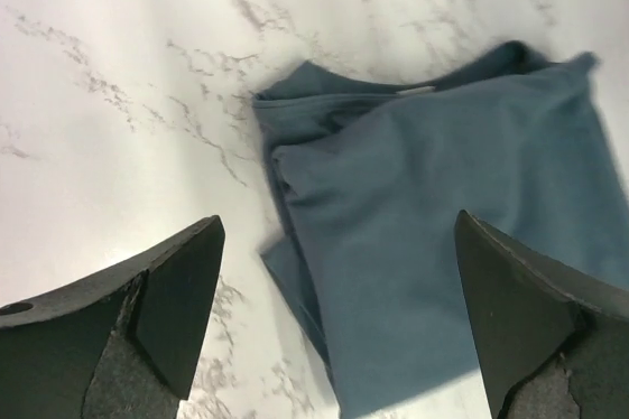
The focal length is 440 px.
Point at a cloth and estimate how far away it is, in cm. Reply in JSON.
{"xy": [373, 165], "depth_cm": 26.6}
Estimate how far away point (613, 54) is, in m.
0.365
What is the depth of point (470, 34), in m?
0.323
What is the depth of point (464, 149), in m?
0.272
